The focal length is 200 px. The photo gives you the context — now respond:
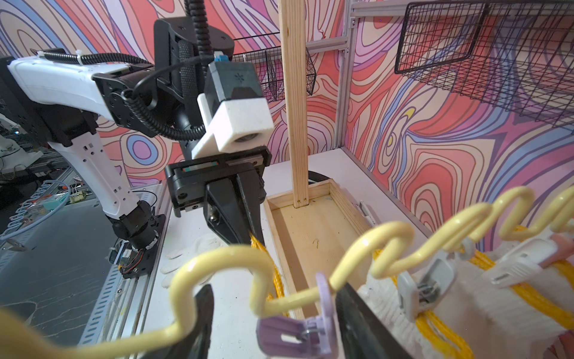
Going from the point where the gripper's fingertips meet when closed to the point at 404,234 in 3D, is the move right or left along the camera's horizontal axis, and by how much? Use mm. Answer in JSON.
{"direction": "right", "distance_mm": 51}

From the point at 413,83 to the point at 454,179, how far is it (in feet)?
0.816

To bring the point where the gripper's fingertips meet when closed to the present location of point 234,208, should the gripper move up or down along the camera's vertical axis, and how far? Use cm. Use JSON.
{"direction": "up", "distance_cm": 2.6}

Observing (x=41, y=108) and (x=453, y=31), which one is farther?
(x=453, y=31)

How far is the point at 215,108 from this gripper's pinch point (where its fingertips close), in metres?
0.114

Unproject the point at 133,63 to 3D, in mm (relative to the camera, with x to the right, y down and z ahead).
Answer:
(-188, -141, 262)

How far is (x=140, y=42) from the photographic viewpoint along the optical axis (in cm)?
59.0

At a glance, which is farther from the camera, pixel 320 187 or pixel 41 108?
pixel 320 187

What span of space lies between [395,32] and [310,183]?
1.513 feet

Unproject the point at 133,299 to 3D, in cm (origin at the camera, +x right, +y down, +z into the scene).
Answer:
(-34.6, 27.0, 48.3)

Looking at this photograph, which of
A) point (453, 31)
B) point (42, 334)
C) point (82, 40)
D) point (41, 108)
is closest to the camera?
point (41, 108)

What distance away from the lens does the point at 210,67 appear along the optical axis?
13.2 centimetres

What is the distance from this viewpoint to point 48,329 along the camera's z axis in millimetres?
447

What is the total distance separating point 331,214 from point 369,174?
26.2cm

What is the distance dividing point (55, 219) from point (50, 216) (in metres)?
0.033

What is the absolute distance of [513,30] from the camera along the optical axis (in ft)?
1.062

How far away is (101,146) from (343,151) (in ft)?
2.669

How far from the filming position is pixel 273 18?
634mm

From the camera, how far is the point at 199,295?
0.283ft

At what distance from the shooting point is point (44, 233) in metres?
0.673

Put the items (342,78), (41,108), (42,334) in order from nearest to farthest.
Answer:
(41,108), (42,334), (342,78)

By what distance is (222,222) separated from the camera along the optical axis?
20.5 cm

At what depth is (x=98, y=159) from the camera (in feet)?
1.376

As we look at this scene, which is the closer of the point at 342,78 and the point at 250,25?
the point at 250,25

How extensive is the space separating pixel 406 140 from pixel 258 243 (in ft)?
1.913

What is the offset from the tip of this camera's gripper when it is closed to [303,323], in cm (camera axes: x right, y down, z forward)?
(1.2, 1.5, 0.3)

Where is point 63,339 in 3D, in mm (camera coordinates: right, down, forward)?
(-458, 321, 429)
